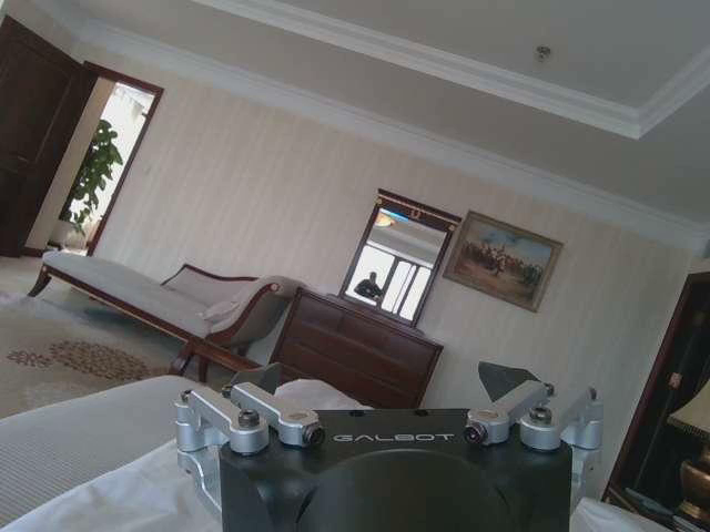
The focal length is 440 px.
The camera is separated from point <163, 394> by 1.48 metres.
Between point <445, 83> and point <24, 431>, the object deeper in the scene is point <445, 83>.
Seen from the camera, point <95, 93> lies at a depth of 4.42 metres.
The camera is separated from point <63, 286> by 3.85 metres.
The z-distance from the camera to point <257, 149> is 3.94 metres.
